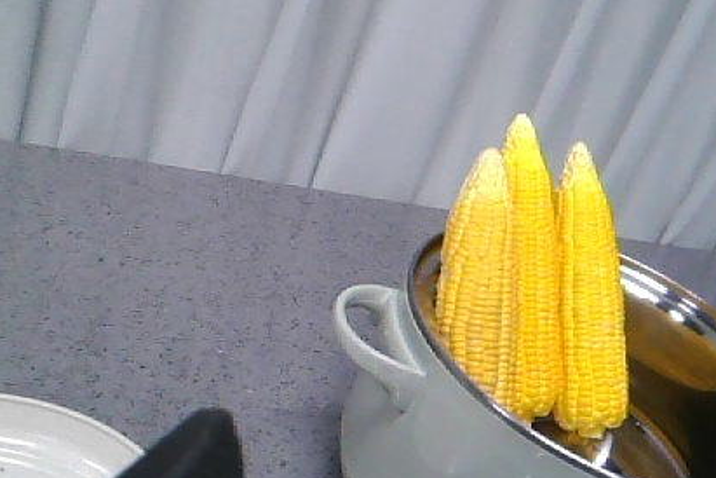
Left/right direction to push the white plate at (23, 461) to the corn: right.
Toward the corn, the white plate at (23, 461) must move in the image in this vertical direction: up.
